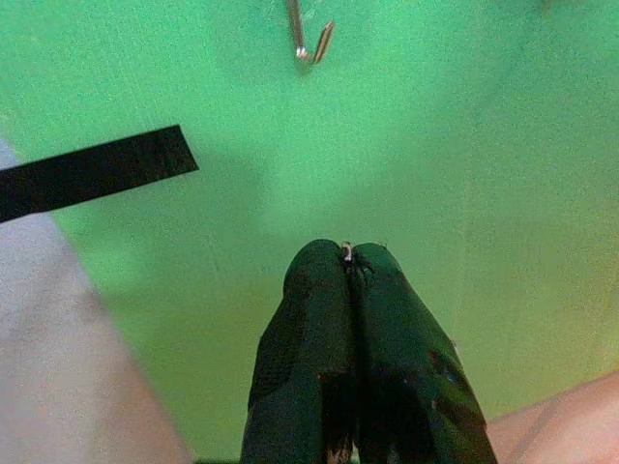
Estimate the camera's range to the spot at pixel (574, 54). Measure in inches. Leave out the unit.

6.2

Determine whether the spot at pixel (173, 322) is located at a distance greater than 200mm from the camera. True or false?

false

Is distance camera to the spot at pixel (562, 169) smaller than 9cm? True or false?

false

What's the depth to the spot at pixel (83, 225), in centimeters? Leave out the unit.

14.2

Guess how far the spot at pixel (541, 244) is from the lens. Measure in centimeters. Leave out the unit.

21.1

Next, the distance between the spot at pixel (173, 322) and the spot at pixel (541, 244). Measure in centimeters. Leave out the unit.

19.1

